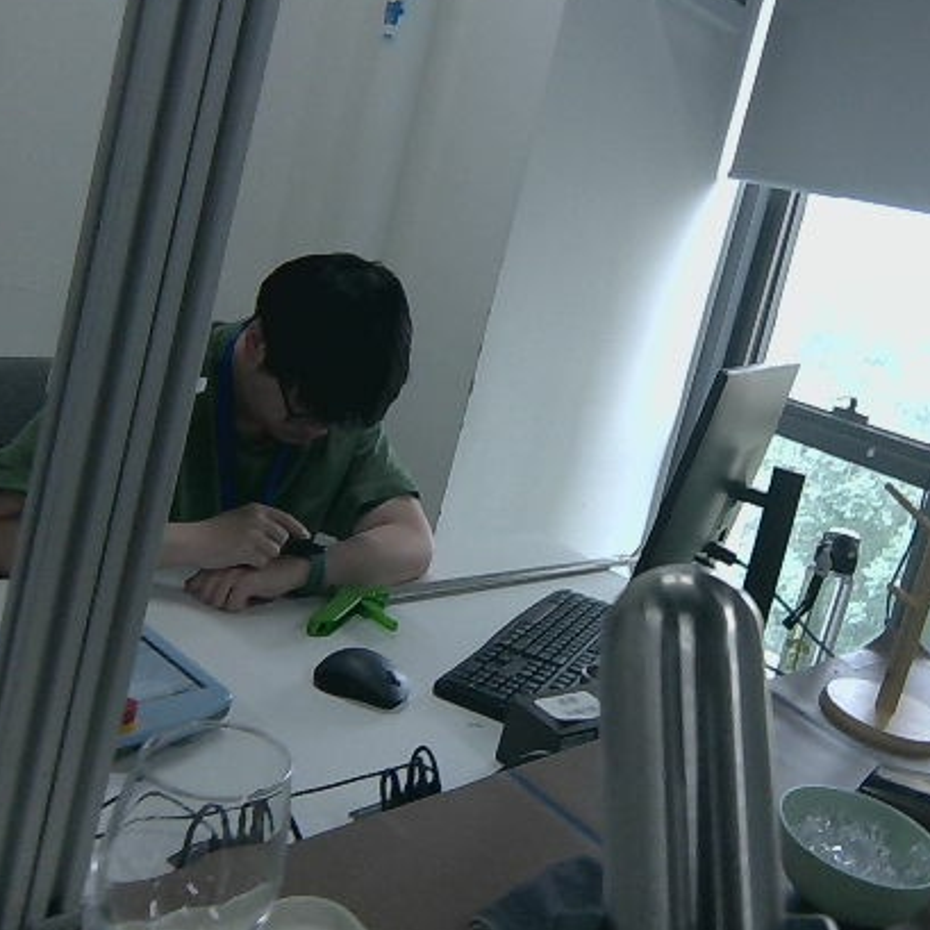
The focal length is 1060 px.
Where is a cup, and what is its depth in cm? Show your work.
Position in the image: (155, 892)
Edge pixels: (107, 831), (284, 841)
Apparent size = √((284 - 107)² + (841 - 831)²) = 177 px
Physical size ≈ 7.0 cm
Depth = focal length · physical size / apparent size = 1060 · 7.0 / 177 = 41.9 cm
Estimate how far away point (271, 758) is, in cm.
45.4
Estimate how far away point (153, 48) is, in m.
0.489
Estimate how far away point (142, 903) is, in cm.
42.1
